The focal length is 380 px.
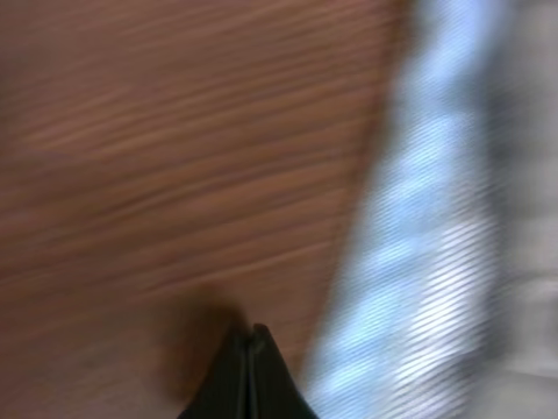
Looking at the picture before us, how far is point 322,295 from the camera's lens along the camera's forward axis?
0.339 ft

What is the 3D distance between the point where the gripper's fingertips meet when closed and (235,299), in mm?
13

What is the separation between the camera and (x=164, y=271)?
10.3cm

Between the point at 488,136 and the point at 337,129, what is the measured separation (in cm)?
4.3

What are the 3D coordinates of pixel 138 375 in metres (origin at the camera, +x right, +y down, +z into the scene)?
(-0.038, 0.045, 0.099)

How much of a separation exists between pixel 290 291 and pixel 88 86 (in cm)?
8.4

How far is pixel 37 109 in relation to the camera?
0.353 feet

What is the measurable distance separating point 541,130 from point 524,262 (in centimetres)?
3.8

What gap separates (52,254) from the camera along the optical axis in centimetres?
10.2

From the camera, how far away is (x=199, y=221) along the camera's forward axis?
105 mm

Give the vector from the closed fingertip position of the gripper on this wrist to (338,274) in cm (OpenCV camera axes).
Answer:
(2.3, -1.6, 0.9)

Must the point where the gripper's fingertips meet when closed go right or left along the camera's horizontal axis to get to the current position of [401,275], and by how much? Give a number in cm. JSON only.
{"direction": "right", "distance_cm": 4.0}

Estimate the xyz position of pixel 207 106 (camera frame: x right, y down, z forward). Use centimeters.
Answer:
(-2.1, -3.0, 10.9)

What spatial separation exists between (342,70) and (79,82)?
7.8 cm

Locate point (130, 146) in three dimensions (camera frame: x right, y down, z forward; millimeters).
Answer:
(-43, -18, 107)

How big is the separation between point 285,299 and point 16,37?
0.373 ft

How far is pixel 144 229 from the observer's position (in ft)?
0.341

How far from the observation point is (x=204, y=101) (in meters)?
0.109

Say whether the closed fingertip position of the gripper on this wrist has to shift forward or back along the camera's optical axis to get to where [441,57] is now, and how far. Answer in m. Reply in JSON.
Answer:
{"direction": "forward", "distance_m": 0.018}

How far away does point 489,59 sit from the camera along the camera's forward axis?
0.373 ft

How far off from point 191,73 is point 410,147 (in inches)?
2.65

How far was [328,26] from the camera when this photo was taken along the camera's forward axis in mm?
114
